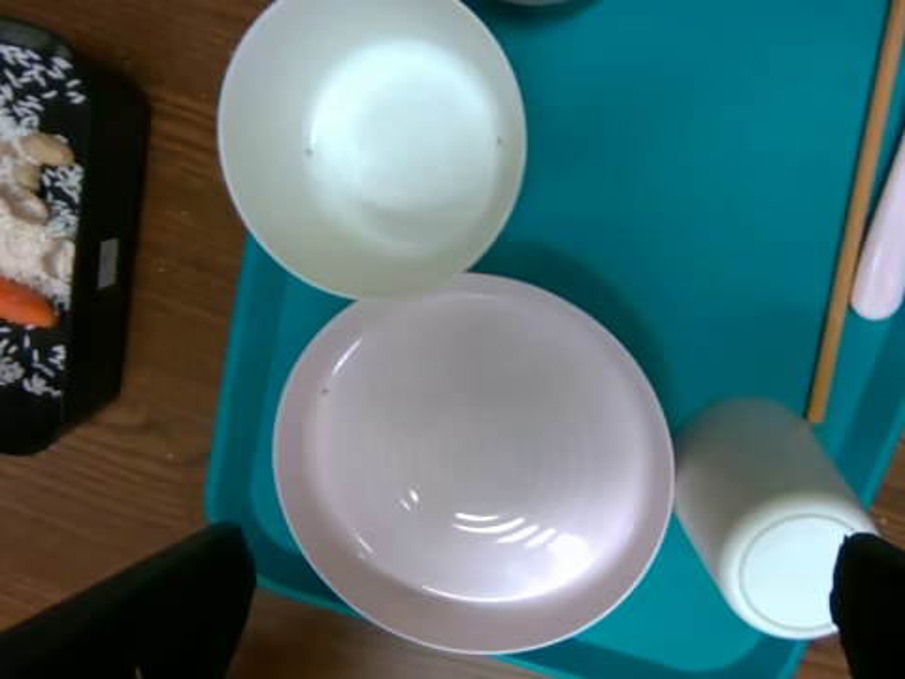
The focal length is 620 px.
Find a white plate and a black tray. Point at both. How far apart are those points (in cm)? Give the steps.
White plate: at (474, 449), depth ≈ 29.7 cm
Black tray: at (8, 417), depth ≈ 30.8 cm
Difference in the image plane ≈ 23.8 cm
Depth difference = 30.8 - 29.7 = 1.1 cm
Distance = √(difference in the image plane² + depth difference²) = √(23.8² + 1.1²) = 23.8 cm
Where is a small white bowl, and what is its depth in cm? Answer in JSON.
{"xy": [374, 121], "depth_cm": 26.9}
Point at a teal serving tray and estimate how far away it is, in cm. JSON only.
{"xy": [700, 97], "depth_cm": 25.9}
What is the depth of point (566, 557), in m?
0.302
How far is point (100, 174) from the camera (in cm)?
25.8
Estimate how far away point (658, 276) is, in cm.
27.6
